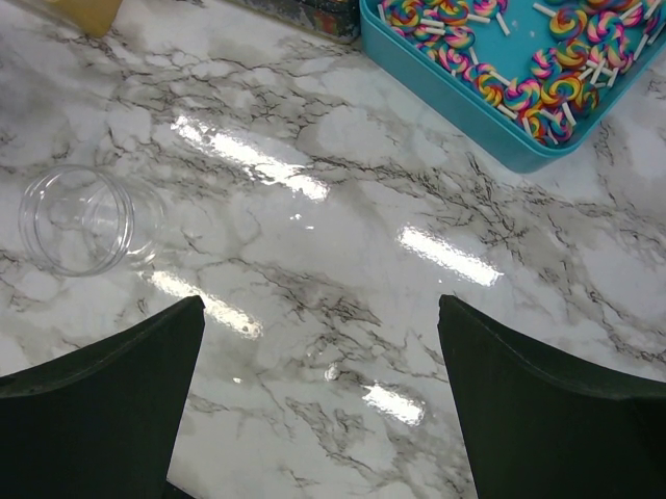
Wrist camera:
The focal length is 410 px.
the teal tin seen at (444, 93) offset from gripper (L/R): Right 8.6 centimetres
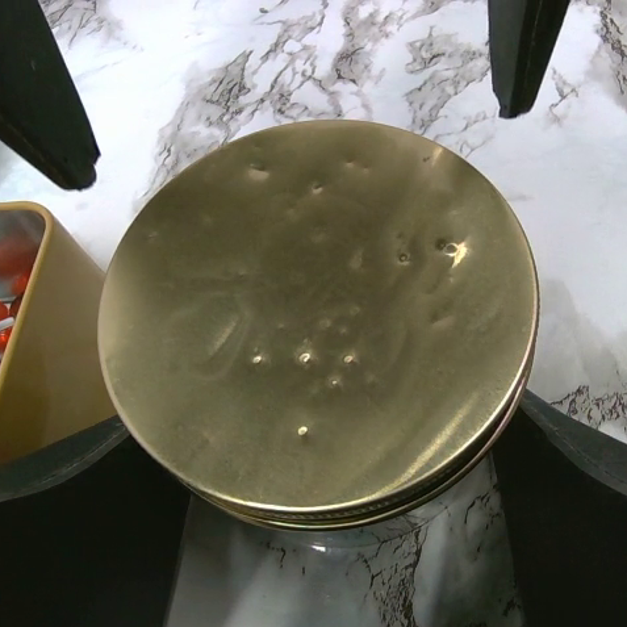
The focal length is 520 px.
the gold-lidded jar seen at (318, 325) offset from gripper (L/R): Left 0.3 centimetres
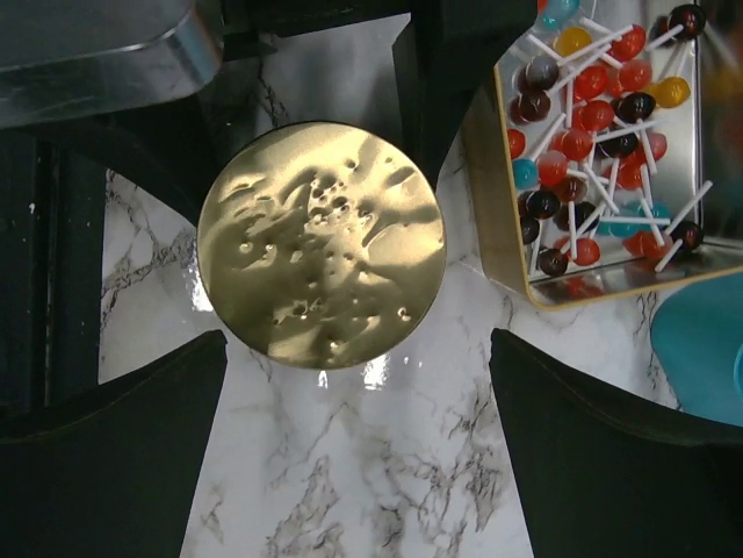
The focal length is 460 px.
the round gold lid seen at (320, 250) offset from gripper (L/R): Left 1.1 centimetres
